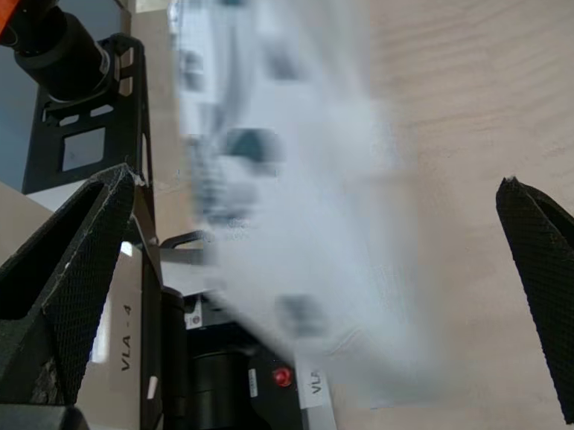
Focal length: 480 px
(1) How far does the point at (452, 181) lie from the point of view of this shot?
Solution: around 23.3 cm
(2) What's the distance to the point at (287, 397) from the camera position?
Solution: around 73.3 cm
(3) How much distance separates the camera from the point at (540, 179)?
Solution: around 22.1 cm
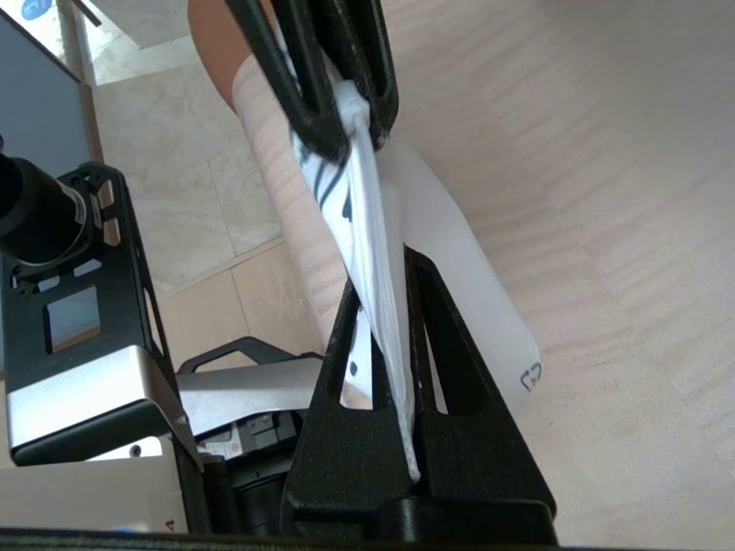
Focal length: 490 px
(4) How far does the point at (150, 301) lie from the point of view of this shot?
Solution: around 49.5 cm
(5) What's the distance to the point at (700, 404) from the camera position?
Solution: around 19.3 cm
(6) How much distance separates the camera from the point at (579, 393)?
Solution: around 20.4 cm
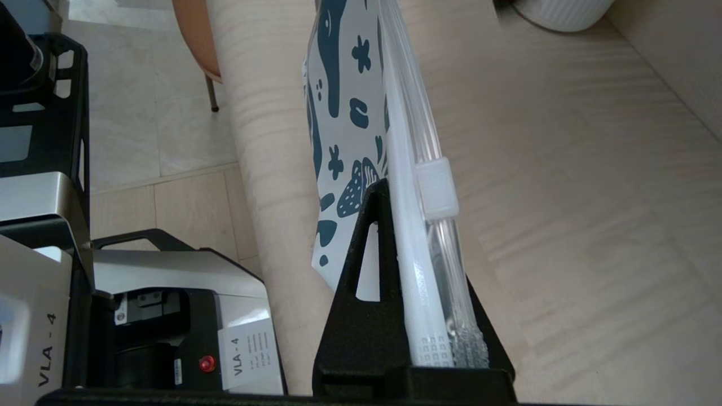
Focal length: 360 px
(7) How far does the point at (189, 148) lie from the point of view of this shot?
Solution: around 115.9 cm
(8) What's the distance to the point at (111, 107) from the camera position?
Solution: around 121.6 cm
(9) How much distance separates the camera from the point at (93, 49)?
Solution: around 134.5 cm
